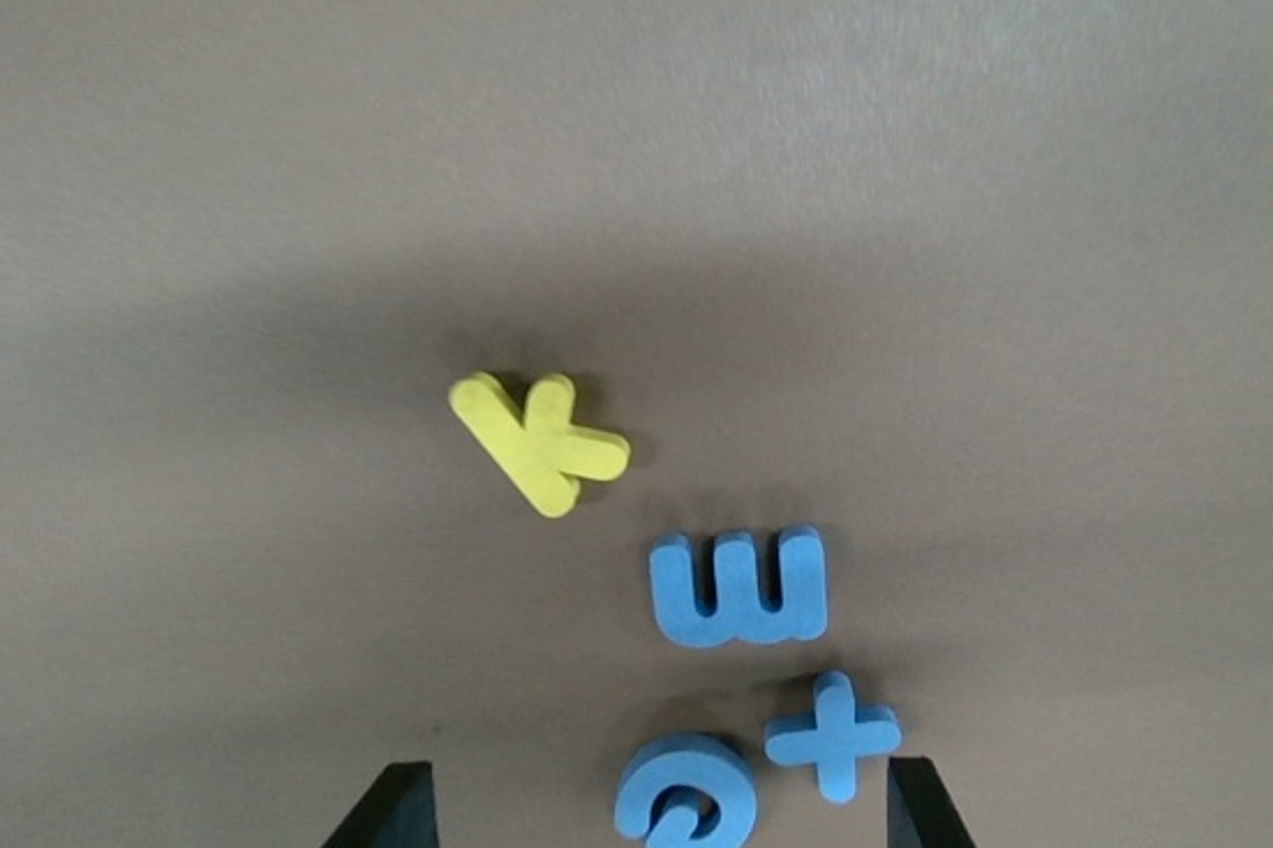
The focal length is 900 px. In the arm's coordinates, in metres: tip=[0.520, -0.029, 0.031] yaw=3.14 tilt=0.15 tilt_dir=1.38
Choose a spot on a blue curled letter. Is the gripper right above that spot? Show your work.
Blue curled letter: at (685, 796)
Spot straight below the gripper: (674, 686)
Gap right in the image ≈ 0.002 m
Gap up in the image ≈ -0.026 m
Image right, in the arm's axes = (cos(yaw), sin(yaw)) = (cos(3.14), sin(3.14)) = (-1.000, 0.002)
Image up, in the arm's axes = (-sin(yaw), cos(yaw)) = (-0.002, -1.000)
Move = gap right × image right + gap up × image up = 0.002 × (-1.000, 0.002) + (-0.026) × (-0.002, -1.000) = (-0.002, 0.026) m
Goal = tip + move = (0.520, -0.029) + (-0.002, 0.026) = (0.518, -0.003) m
Distance to move = √((-0.002)² + 0.026²) = 0.026 m
Lined up (within 0.02 m)? 0.026 ≥ 0.02, so no
